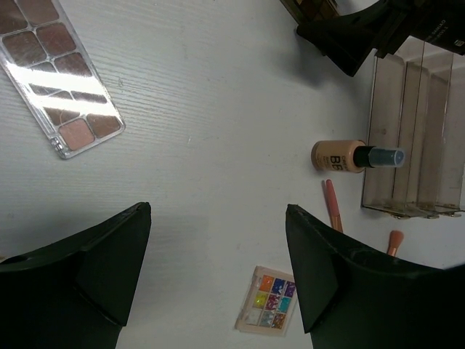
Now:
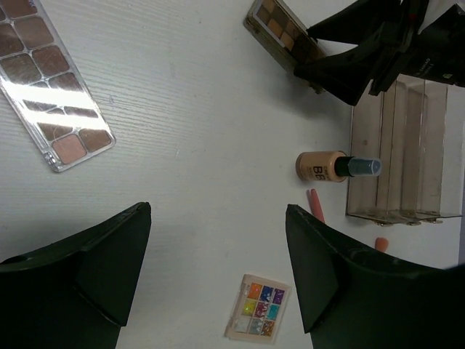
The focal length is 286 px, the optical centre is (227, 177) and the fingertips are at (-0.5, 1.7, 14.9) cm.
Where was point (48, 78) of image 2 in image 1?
[54, 58]
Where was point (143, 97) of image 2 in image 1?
[154, 80]
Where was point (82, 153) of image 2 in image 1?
[90, 138]
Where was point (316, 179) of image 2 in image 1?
[332, 169]
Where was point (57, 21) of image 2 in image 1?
out of view
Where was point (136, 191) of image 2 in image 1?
[147, 179]
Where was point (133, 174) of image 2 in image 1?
[143, 161]
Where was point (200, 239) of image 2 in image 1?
[211, 230]
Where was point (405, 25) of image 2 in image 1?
out of view
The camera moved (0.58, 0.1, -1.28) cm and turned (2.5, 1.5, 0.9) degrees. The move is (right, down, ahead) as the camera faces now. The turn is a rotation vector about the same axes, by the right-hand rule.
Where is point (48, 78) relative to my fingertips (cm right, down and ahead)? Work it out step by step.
Match in image 1: (54, 58)
Lens distortion: small
With the camera's turn undone = (54, 58) rotated by (-2.5, -1.5, -0.9) degrees = (45, 73)
Parallax in y = 73 - 78 = -5 px, too small to triangulate
Depth ≈ 21.5 cm
Right of the camera ≈ -13.6 cm
Down from the camera ≈ -7.5 cm
Offset = (right, down, depth) - fingertips = (-13.6, -7.5, 21.5) - (-0.5, 1.7, 14.9) = (-13.1, -9.2, 6.6) cm
Would the fingertips close on that exact spot? no
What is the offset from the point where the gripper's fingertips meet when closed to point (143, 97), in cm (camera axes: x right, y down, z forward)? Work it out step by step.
Match in image 1: (154, 80)
Lens distortion: small
With the camera's turn undone = (154, 80) rotated by (-2.5, -1.5, -0.9) degrees = (146, 94)
Parallax in x = 146 - 143 = 3 px, too small to triangulate
Depth ≈ 25.4 cm
Right of the camera = (x - centre x) · depth / focal length = (143 - 227) · 25.4 / 286 = -7.5 cm
Down from the camera = (y - centre y) · depth / focal length = (97 - 177) · 25.4 / 286 = -7.1 cm
Offset = (right, down, depth) - fingertips = (-7.5, -7.1, 25.4) - (-0.5, 1.7, 14.9) = (-7.0, -8.8, 10.5) cm
Would the fingertips close on that exact spot? no
